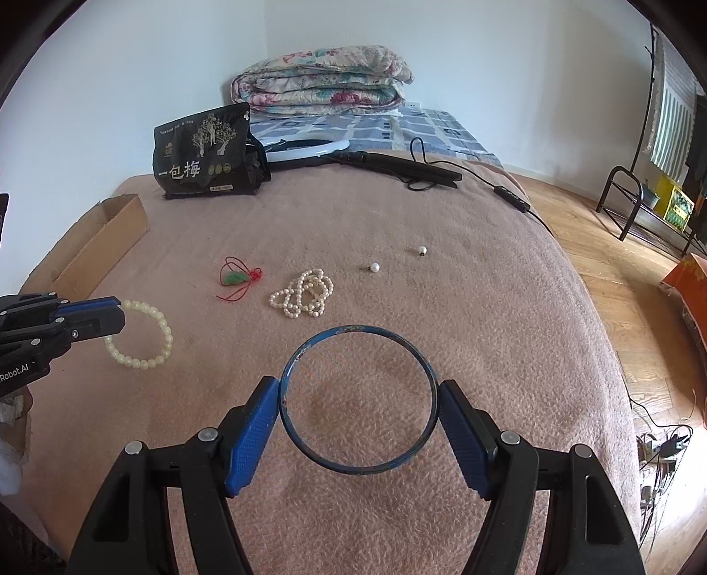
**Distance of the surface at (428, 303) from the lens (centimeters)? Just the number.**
22.7

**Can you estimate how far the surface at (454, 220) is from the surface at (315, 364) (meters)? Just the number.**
0.251

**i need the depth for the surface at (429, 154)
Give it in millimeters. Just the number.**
506

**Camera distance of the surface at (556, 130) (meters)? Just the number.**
1.130

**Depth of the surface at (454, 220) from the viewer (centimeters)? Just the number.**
32.7

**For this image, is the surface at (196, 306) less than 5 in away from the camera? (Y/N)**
N.

